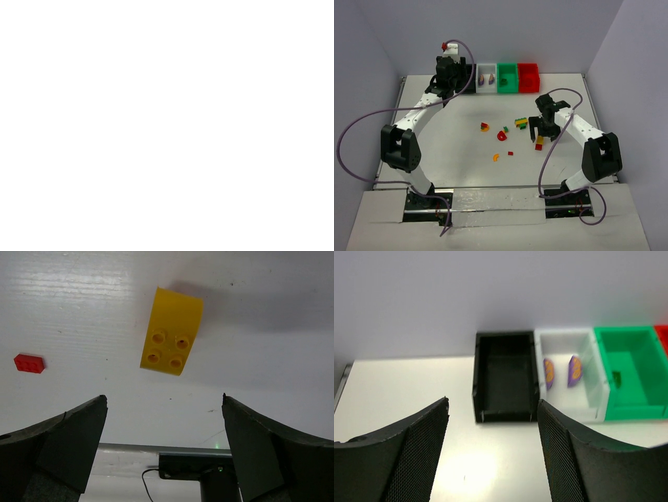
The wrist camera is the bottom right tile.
[INFO] approach-axis distance from the jaw tips to the white bin at (564, 339): 26.2 cm
[INFO] the white bin at (564, 339) horizontal offset from tool tip: 13.9 cm right
